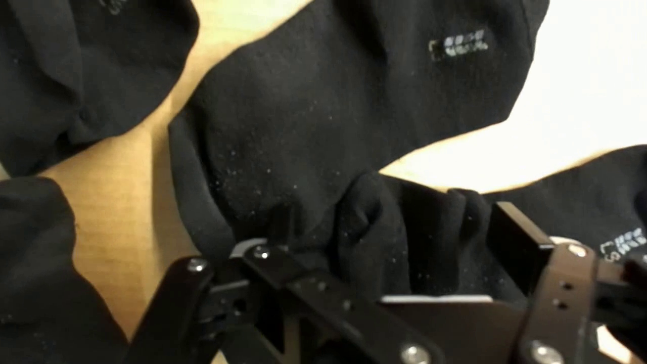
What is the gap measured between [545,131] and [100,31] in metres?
0.210

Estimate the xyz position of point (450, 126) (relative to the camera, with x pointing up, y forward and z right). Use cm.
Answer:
(2.7, 17.6, 5.9)

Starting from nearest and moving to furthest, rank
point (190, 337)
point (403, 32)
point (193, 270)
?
1. point (190, 337)
2. point (193, 270)
3. point (403, 32)

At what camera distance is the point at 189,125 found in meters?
0.167

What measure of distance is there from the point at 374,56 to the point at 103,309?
175mm

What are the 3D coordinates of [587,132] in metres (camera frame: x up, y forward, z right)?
(0.025, 0.181, 0.127)

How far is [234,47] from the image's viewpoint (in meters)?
0.168

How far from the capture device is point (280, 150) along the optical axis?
164 mm

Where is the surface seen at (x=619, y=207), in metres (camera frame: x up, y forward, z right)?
(-0.012, 0.183, 0.145)

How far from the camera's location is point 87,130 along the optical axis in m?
0.164

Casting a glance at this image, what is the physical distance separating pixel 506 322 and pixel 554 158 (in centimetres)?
12.4

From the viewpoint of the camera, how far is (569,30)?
17.4 cm

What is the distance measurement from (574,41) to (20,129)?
9.90 inches

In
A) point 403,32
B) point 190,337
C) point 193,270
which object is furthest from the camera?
point 403,32

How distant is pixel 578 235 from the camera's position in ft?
0.598

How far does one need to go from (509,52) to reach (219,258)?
0.530 feet

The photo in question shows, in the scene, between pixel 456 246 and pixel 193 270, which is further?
pixel 456 246

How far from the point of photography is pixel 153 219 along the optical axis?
177 mm

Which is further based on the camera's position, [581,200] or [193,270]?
[581,200]

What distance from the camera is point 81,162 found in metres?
0.171

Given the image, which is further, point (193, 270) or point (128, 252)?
point (128, 252)

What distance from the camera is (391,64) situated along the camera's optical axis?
6.55 inches

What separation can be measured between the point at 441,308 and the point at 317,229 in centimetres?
8.6
